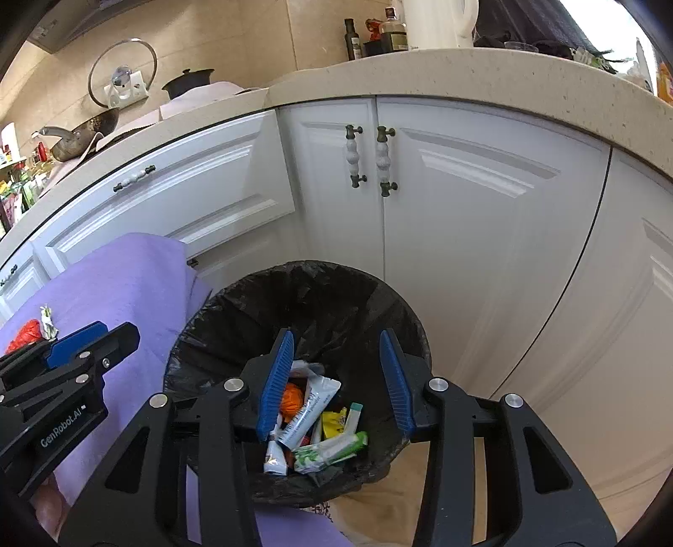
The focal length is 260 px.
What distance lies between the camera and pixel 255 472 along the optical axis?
0.195m

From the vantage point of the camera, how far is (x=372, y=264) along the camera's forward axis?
58.5cm

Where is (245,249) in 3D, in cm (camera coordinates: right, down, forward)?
(-28.9, -6.9, 77.5)

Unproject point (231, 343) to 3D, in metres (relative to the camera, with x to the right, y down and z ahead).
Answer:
(-0.140, 0.096, 0.313)

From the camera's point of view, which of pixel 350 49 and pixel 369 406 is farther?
pixel 350 49

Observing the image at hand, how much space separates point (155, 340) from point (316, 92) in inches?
18.95

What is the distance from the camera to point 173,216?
55.1 cm

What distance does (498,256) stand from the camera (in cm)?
29.1

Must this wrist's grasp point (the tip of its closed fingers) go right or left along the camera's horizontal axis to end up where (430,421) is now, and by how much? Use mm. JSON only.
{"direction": "right", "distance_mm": 26}

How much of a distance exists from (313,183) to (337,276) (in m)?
0.414

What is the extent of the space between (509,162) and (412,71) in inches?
6.03

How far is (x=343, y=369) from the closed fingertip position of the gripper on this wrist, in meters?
0.190

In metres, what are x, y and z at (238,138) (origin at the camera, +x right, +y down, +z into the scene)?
(-0.246, -0.331, 0.551)

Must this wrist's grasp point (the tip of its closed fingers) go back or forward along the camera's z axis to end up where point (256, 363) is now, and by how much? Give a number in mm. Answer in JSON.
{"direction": "back", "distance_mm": 40}

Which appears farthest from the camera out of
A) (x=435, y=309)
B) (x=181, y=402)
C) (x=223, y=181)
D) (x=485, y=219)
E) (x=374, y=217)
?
(x=223, y=181)

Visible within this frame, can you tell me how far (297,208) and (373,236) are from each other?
35.4cm

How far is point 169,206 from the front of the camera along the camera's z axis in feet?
1.748

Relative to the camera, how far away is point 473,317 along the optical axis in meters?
0.377

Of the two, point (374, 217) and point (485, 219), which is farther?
point (374, 217)

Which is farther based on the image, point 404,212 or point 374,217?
point 374,217

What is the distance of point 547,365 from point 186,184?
80.4 cm

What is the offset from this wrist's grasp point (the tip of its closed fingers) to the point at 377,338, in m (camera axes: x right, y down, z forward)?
(0.041, 0.034, 0.137)

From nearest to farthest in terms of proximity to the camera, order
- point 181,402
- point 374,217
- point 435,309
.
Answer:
point 181,402, point 435,309, point 374,217

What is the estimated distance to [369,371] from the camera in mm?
266

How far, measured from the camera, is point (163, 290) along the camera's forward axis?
0.273m

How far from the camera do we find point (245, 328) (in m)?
0.328

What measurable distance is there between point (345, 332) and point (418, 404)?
0.831 feet
